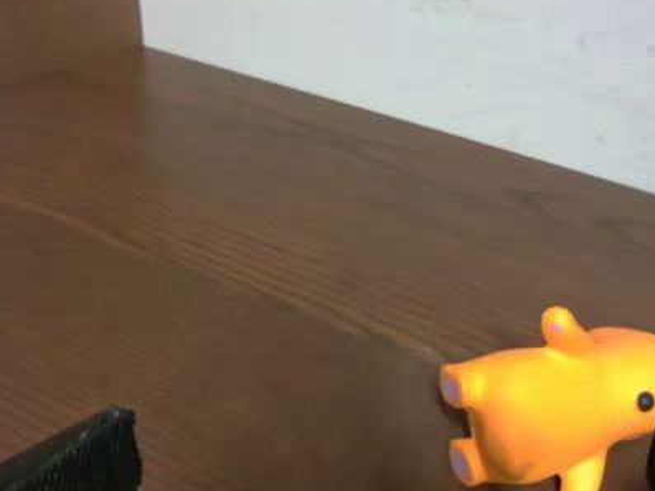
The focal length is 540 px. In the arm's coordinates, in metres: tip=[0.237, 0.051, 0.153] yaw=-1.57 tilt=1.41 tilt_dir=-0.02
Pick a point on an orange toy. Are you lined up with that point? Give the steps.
Orange toy: at (565, 397)
Where the gripper would land, going straight down: below the image
Offset right in the image ≈ 0.100 m
Offset up in the image ≈ 0.103 m
Image right, in the arm's axes = (cos(yaw), sin(yaw)) = (cos(-1.57), sin(-1.57)) = (0.001, -1.000)
Image up, in the arm's axes = (-sin(yaw), cos(yaw)) = (1.000, 0.001)
Move = offset right * image right + offset up * image up = 0.100 * (0.001, -1.000) + 0.103 * (1.000, 0.001) = (0.103, -0.100) m
New position = tip + move = (0.237, 0.051) + (0.103, -0.100) = (0.340, -0.049) m
Distance to move = sqrt(0.103^2 + (-0.100)^2) = 0.144 m
Lined up (within 0.02 m)? 0.144 >= 0.02, so no
